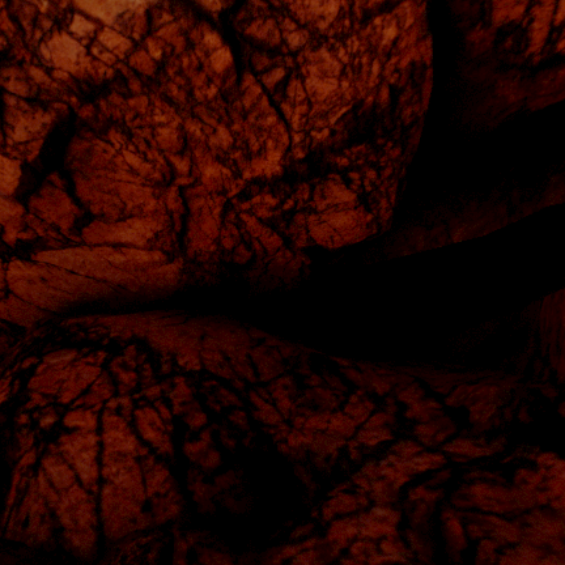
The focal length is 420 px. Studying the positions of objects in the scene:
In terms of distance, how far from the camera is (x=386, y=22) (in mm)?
5054

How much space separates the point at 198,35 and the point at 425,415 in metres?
5.72

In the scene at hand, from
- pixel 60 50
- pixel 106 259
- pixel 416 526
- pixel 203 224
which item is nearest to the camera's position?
pixel 416 526

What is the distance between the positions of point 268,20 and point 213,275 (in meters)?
4.71

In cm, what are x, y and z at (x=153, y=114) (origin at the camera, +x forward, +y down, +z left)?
(577, -246, 189)

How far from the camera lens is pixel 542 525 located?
4.29 metres

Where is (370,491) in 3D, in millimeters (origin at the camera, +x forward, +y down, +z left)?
(4910, 2243, -935)

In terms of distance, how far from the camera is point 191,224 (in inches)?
287

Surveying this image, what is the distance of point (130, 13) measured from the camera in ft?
16.5

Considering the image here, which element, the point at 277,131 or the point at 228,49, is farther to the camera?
the point at 277,131

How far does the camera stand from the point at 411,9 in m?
4.97

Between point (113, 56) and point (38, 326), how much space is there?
516 cm

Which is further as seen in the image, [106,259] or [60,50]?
[106,259]

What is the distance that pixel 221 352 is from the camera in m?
6.50

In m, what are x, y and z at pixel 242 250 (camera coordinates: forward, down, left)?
(7.84, -0.64, 0.78)

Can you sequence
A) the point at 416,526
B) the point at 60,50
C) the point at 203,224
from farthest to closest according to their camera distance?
the point at 203,224, the point at 60,50, the point at 416,526

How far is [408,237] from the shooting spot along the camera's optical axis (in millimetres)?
9235

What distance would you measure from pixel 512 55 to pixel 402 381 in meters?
4.92

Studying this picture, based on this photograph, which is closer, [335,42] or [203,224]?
[335,42]

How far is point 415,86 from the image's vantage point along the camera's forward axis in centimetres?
575

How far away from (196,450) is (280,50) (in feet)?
17.7

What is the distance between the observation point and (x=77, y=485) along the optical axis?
17.4ft

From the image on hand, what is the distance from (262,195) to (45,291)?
17.8 ft
